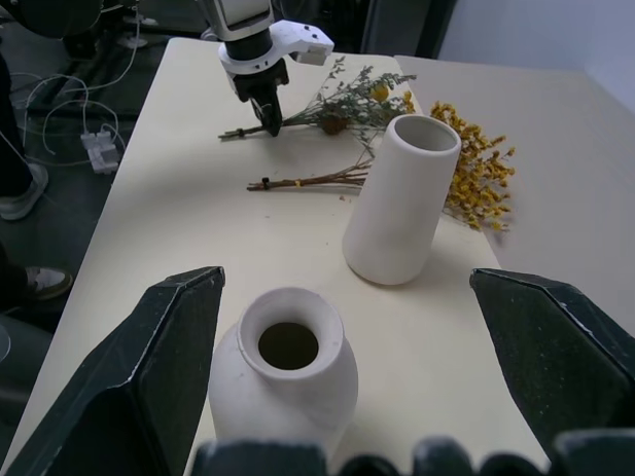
what is distance of the point at (505, 339) to the camera
Answer in inches.
Answer: 3.5
How do the point at (404, 419) and the point at (216, 422) compare, which is closer to the camera?
Answer: point at (216, 422)
Of the point at (541, 345) and the point at (315, 171), which has the smaller depth?
Answer: point at (541, 345)
How far away from the viewer does the point at (104, 243) sit? Answer in inches.
Answer: 14.1
What is the distance between the point at (143, 438) and the point at (404, 419), measured point to point? Answer in inches.
Answer: 10.2
